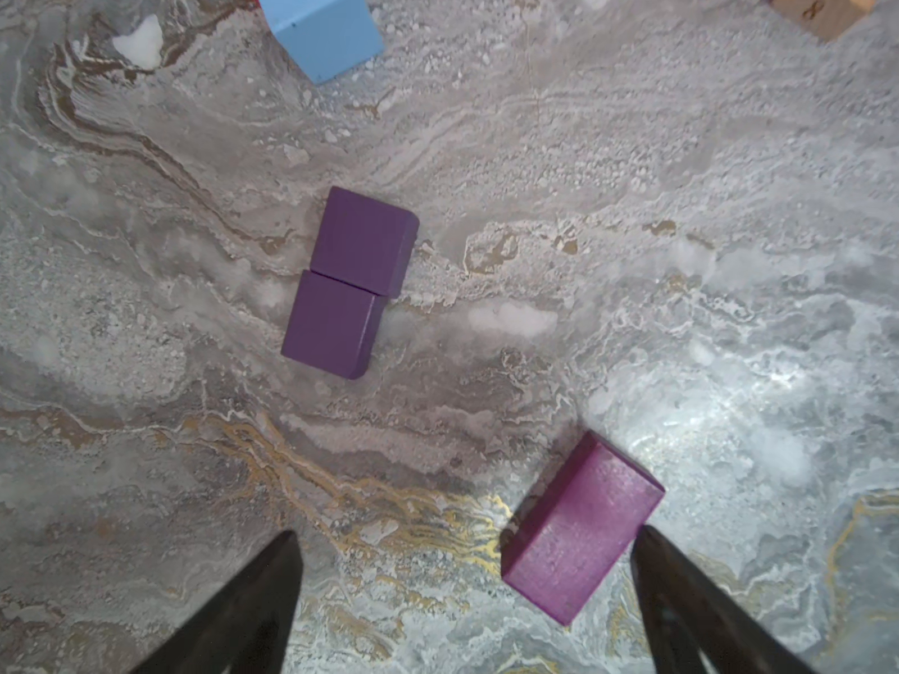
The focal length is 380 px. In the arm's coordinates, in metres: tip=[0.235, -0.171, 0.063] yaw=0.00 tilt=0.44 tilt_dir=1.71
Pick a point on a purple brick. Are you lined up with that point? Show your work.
Purple brick: at (593, 509)
Going straight down, the gripper lands at: (477, 462)
Error right in the picture ≈ 0.041 m
Error up in the picture ≈ -0.009 m
Picture right, in the arm's axes = (cos(yaw), sin(yaw)) = (cos(0.00), sin(0.00)) = (1.000, 0.000)
Picture up, in the arm's axes = (-sin(yaw), cos(yaw)) = (0.000, 1.000)
Move = error right · picture right + error up · picture up = 0.041 · (1.000, 0.000) + (-0.009) · (0.000, 1.000) = (0.041, -0.009) m
New position = tip + move = (0.235, -0.171) + (0.041, -0.009) = (0.276, -0.180) m
Length of the move = √(0.041² + (-0.009)²) = 0.042 m
Lined up (within 0.02 m)? 0.042 ≥ 0.02, so no
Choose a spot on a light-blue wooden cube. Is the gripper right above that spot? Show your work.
Light-blue wooden cube: at (327, 33)
Going straight down, the gripper lands at: (477, 462)
Error right in the picture ≈ -0.048 m
Error up in the picture ≈ 0.142 m
Picture right, in the arm's axes = (cos(yaw), sin(yaw)) = (cos(0.00), sin(0.00)) = (1.000, 0.000)
Picture up, in the arm's axes = (-sin(yaw), cos(yaw)) = (0.000, 1.000)
Move = error right · picture right + error up · picture up = -0.048 · (1.000, 0.000) + 0.142 · (0.000, 1.000) = (-0.048, 0.142) m
New position = tip + move = (0.235, -0.171) + (-0.048, 0.142) = (0.187, -0.029) m
Length of the move = √((-0.048)² + 0.142²) = 0.150 m
Lined up (within 0.02 m)? 0.150 ≥ 0.02, so no
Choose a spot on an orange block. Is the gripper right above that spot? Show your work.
Orange block: at (833, 22)
Going straight down, the gripper lands at: (477, 462)
Error right in the picture ≈ 0.119 m
Error up in the picture ≈ 0.144 m
Picture right, in the arm's axes = (cos(yaw), sin(yaw)) = (cos(0.00), sin(0.00)) = (1.000, 0.000)
Picture up, in the arm's axes = (-sin(yaw), cos(yaw)) = (0.000, 1.000)
Move = error right · picture right + error up · picture up = 0.119 · (1.000, 0.000) + 0.144 · (0.000, 1.000) = (0.119, 0.144) m
New position = tip + move = (0.235, -0.171) + (0.119, 0.144) = (0.354, -0.027) m
Length of the move = √(0.119² + 0.144²) = 0.187 m
Lined up (within 0.02 m)? 0.187 ≥ 0.02, so no
